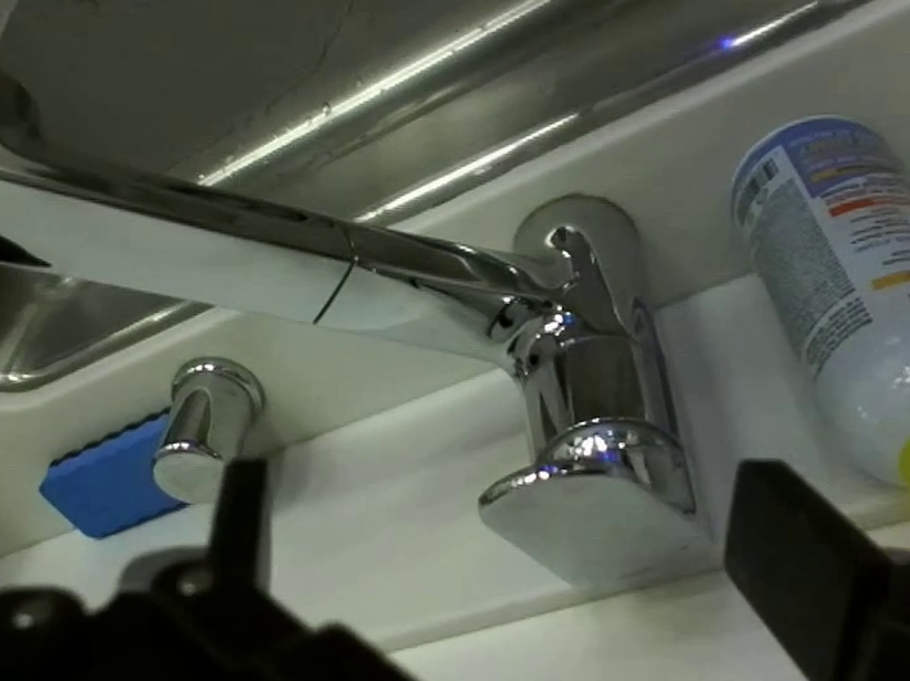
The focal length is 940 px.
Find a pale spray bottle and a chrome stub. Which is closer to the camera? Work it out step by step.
Pale spray bottle: at (893, 277), depth: about 30.6 cm
Chrome stub: at (208, 430), depth: about 48.2 cm
Depths: 30.6 < 48.2
Answer: pale spray bottle
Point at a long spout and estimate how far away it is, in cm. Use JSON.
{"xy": [211, 230], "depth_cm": 29.2}
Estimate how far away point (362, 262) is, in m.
0.32
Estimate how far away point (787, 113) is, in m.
0.39
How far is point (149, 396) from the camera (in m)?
0.54
